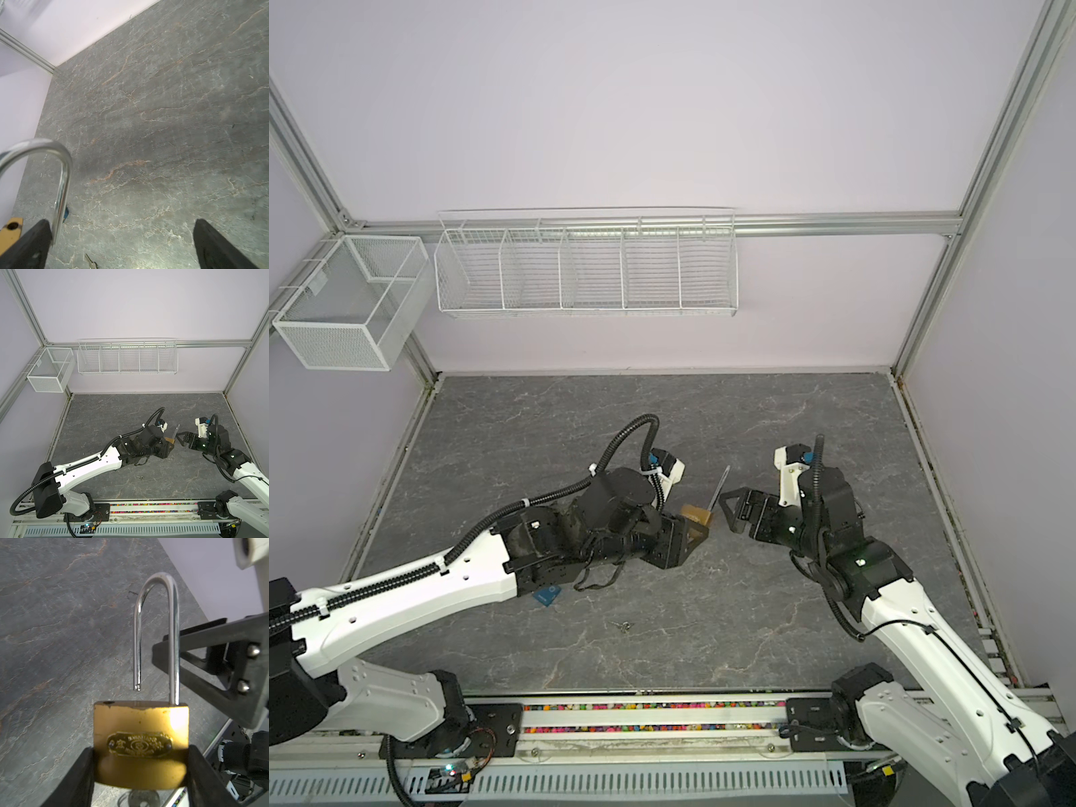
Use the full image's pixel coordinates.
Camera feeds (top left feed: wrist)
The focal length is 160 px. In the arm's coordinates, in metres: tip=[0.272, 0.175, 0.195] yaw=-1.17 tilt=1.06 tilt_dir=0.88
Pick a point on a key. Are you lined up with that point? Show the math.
Key: at (92, 266)
Going straight down, the gripper lands at: (203, 219)
Gap right in the picture ≈ -0.224 m
Gap up in the picture ≈ -0.083 m
Picture right, in the arm's axes = (cos(yaw), sin(yaw)) = (cos(-1.17), sin(-1.17)) = (0.390, -0.921)
Picture up, in the arm's axes = (-sin(yaw), cos(yaw)) = (0.921, 0.390)
Move = gap right * picture right + gap up * picture up = -0.224 * (0.390, -0.921) + (-0.083) * (0.921, 0.390) = (-0.164, 0.174) m
Goal = tip + move = (0.272, 0.175) + (-0.164, 0.174) = (0.108, 0.349) m
Distance to move = sqrt((-0.164)^2 + 0.174^2) = 0.239 m
Lined up (within 0.02 m)? 0.239 >= 0.02, so no
